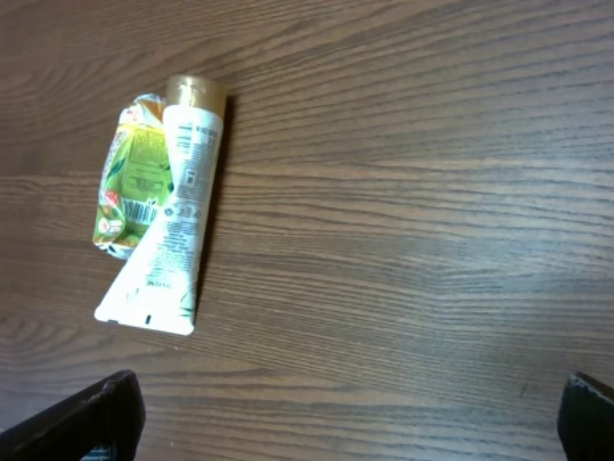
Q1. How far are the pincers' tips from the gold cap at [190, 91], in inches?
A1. 12.3

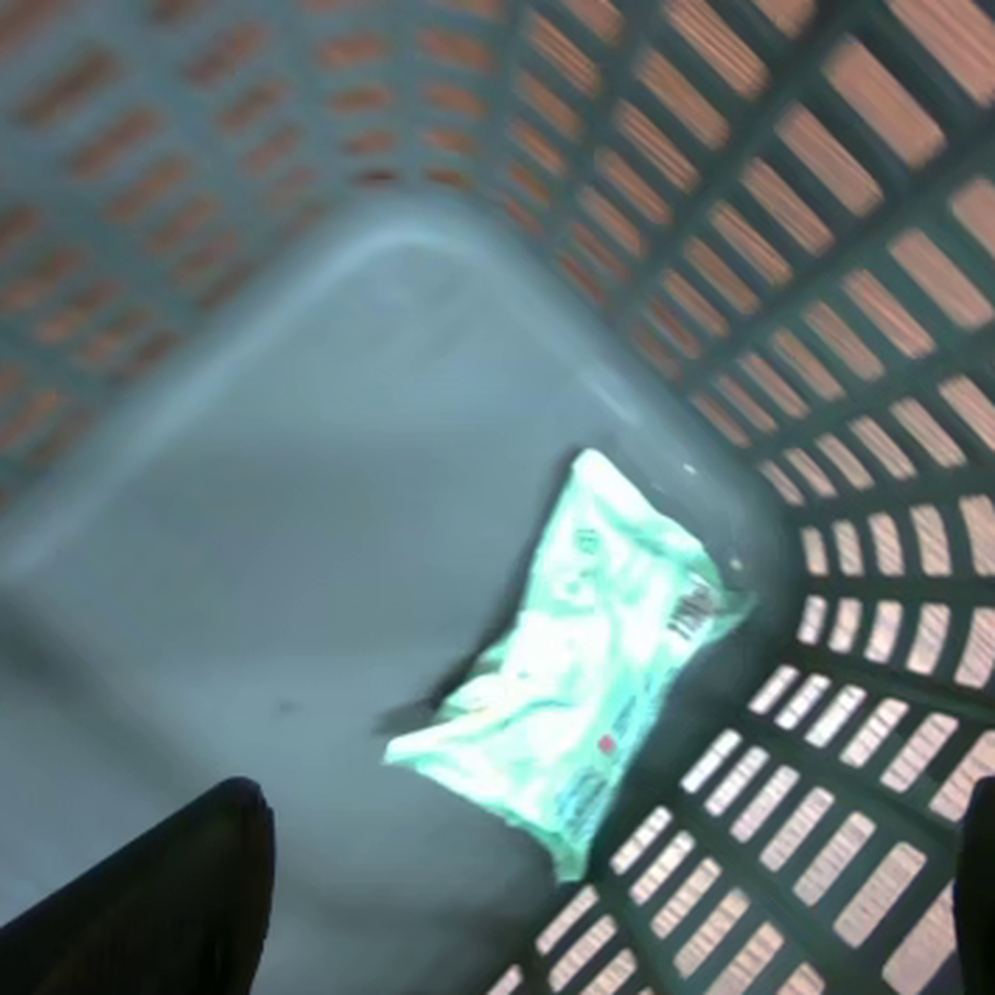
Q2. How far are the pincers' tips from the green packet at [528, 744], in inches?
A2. 8.8

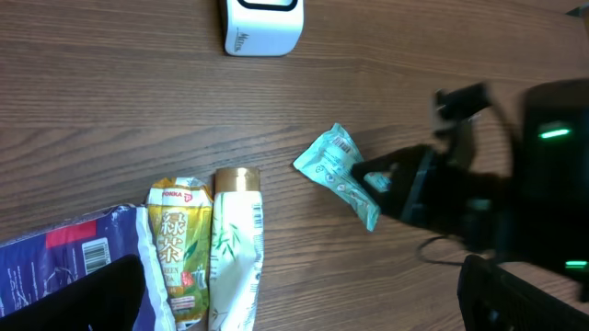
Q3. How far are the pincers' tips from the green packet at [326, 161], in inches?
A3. 11.4

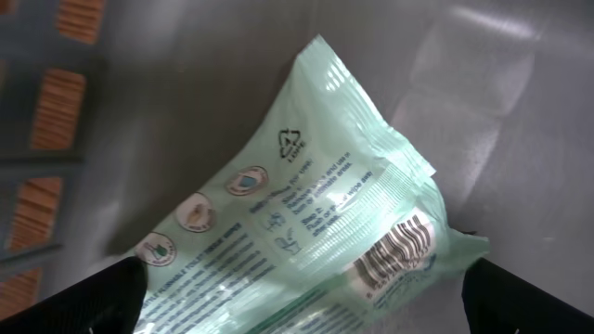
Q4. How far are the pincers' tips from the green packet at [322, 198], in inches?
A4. 1.1

